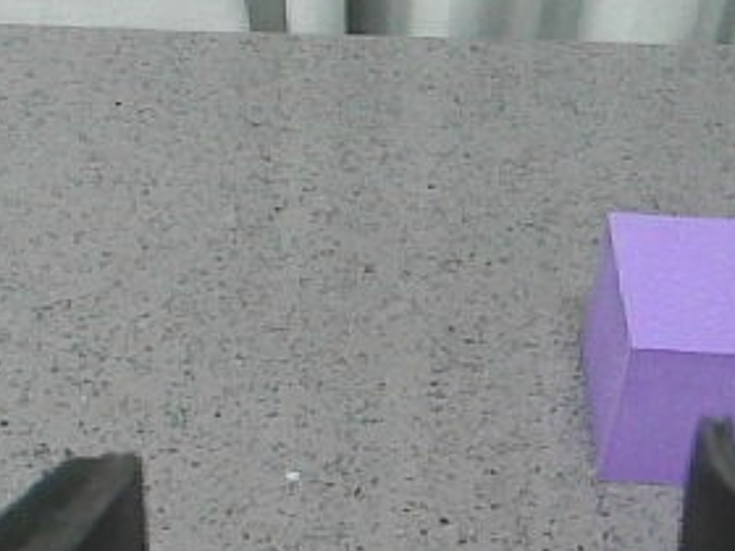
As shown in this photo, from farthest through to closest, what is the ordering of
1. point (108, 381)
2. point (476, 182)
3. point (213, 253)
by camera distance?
point (476, 182), point (213, 253), point (108, 381)

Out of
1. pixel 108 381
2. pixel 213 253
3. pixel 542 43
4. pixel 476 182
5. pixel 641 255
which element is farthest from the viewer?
pixel 542 43

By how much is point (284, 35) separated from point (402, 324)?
194 millimetres

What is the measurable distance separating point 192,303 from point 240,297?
17mm

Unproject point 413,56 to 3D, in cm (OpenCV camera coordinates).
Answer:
(2.1, -10.0, 58.1)

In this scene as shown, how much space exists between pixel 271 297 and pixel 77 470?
1.151ft

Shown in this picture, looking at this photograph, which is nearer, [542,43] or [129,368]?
[129,368]

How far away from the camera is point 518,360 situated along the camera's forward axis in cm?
43.9

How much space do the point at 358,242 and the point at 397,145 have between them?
6.5 centimetres

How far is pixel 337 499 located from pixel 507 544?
5.3 cm

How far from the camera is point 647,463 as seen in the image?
39.6 cm

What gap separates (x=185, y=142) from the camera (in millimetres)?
526

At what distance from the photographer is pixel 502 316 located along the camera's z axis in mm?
456

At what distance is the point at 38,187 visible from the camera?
0.501m

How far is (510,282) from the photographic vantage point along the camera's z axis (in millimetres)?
470

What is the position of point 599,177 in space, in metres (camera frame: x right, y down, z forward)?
(0.094, -0.040, 0.519)

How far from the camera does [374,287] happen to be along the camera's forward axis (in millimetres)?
465

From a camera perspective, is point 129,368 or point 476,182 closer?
point 129,368

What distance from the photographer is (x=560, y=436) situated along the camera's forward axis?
1.362 feet

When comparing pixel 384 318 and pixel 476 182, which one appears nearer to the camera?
pixel 384 318

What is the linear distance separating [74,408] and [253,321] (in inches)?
2.68

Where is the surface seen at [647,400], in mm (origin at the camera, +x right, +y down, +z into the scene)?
(82, 37, 377)

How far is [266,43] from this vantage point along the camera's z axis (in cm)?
58.3
